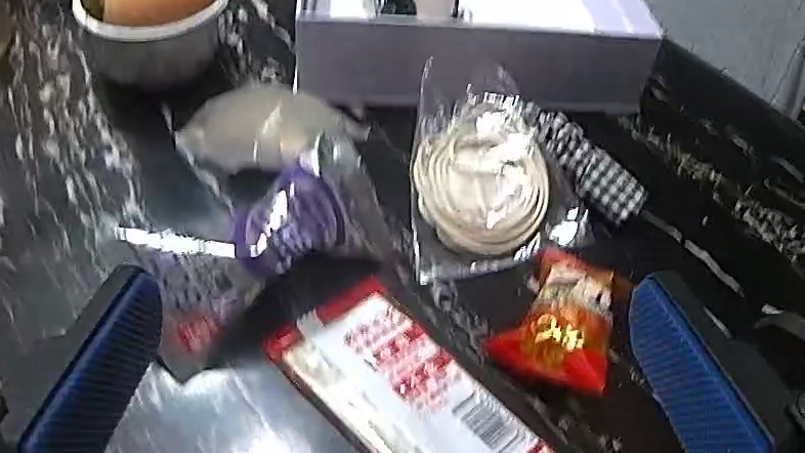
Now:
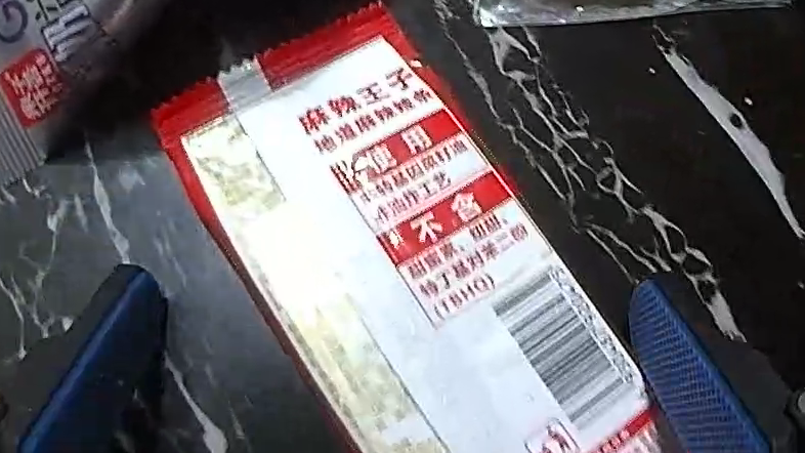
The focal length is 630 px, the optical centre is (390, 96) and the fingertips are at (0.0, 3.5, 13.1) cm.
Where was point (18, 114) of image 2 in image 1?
[188, 348]
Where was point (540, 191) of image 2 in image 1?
[465, 358]
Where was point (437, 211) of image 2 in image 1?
[417, 371]
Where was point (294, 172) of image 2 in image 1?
[345, 364]
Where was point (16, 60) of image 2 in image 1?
[190, 320]
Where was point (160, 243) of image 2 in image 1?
[278, 406]
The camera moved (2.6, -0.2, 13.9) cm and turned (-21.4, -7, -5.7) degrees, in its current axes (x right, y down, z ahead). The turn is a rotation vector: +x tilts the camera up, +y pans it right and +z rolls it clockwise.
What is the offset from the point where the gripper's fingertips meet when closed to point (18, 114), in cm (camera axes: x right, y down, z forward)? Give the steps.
Match in image 1: (188, 348)
Lens distortion: noticeable, but triangulation still works here
Without the rotation = (188, 348) rotated by (21.4, 7, 5.7) degrees = (271, 82)
Disparity in x = 271 - 18 = 253 px
Pixels from centre = 271 - 390 = -119 px
Depth = (focal length × move right - pixels from centre × move ahead) / disparity = (630 × 2.6 - (-119) × 13.9) / 253 = (1638 - (-1654.1)) / 253 = 3292.1 / 253 = 13.0 cm
Right of the camera ≈ -8.7 cm
Down from the camera ≈ 0.4 cm
From the fingertips = (right, down, depth) - fingertips = (-8.7, 0.4, 13.0) - (0.0, 3.5, 13.1) = (-8.7, -3.1, -0.1) cm
Between the fingers? no
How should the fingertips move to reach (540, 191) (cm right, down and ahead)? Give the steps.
Match in image 1: (465, 358)
Lens distortion: too large to triangulate
Depth by eye ≈ 13.1 cm
Right of the camera = (x - centre x) × depth / focal length = (540 - 390) × 13.1 / 630 = 3.1 cm
Down from the camera = (y - centre y) × depth / focal length = (191 - 96) × 13.1 / 630 = 2.0 cm
From the fingertips = (right, down, depth) - fingertips = (3.1, 2.0, 13.1) - (0.0, 3.5, 13.1) = (3.1, -1.5, 0.0) cm
Between the fingers? maybe
